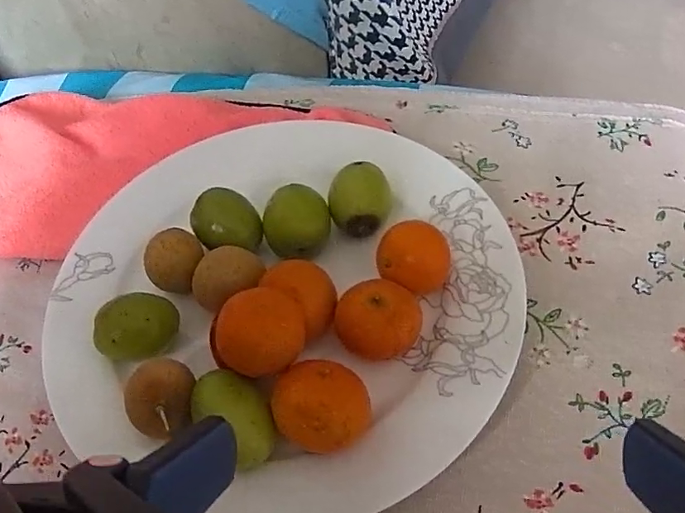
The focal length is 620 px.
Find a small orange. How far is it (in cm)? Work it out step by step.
Pixel: (260, 334)
Endpoints: (258, 287), (258, 376)
Apparent span = 376 - 287 = 89 px
Physical span ≈ 3.1 cm
Distance = focal length · physical span / apparent span = 620 · 3.1 / 89 = 21.6 cm
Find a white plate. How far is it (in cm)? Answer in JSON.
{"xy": [434, 401], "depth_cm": 22.1}
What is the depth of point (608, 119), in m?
0.338
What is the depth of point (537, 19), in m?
1.050
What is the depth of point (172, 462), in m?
0.100
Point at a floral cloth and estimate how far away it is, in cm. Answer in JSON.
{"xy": [632, 214], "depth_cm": 29.4}
